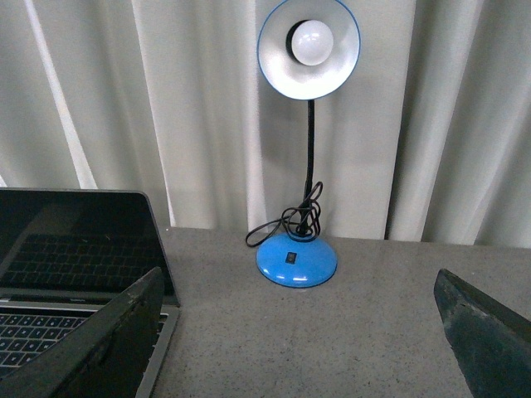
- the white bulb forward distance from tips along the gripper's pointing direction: 0.337 meters
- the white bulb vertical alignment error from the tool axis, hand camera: 0.040 meters up
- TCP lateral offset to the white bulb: 0.039 meters right
